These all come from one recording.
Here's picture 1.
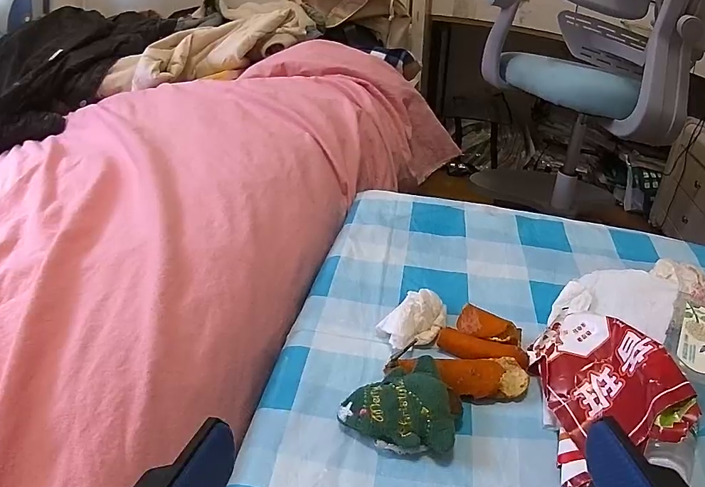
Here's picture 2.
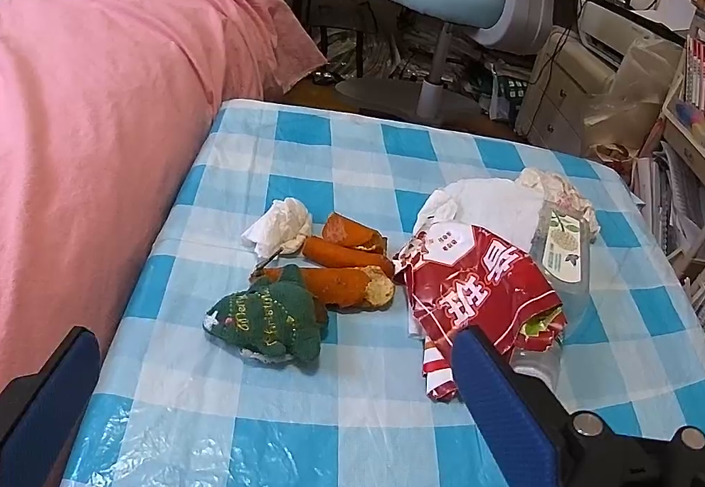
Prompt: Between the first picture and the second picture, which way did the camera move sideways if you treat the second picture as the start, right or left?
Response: left

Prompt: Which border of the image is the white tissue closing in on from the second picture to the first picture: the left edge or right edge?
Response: right edge

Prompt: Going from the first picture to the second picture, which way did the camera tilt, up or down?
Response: down

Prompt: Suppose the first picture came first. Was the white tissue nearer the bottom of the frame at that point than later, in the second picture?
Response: yes

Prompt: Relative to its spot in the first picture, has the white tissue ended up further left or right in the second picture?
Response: left

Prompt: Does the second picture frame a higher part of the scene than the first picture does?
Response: no

